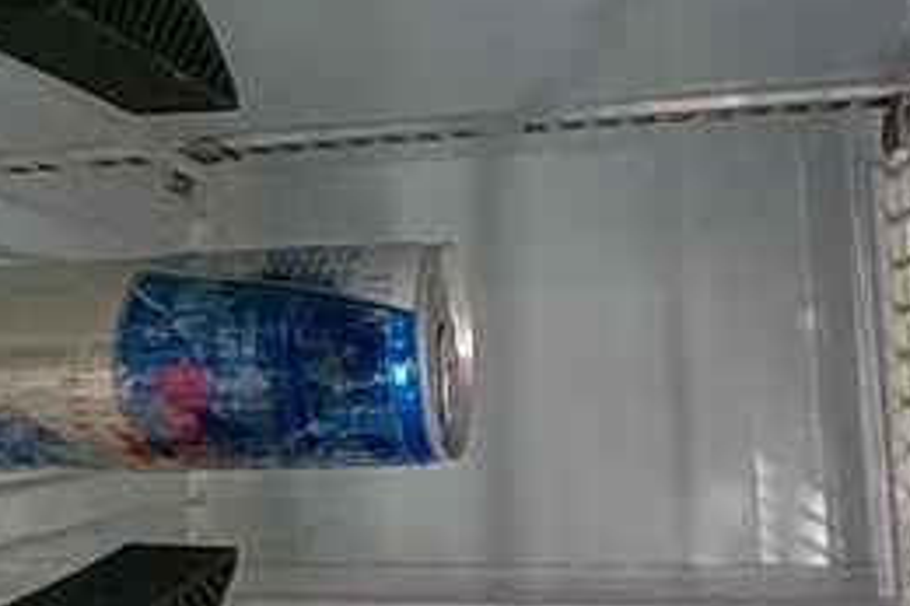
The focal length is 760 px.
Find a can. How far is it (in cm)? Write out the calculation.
Location: (246, 359)
Edge pixels: (173, 258), (180, 468)
Apparent size = √((180 - 173)² + (468 - 258)²) = 210 px
Real size ≈ 4.8 cm
Distance from the camera = focal length × real size / apparent size = 760 × 4.8 / 210 = 17.4 cm
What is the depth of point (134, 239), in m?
0.282
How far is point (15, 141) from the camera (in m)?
0.222
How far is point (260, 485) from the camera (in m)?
0.331
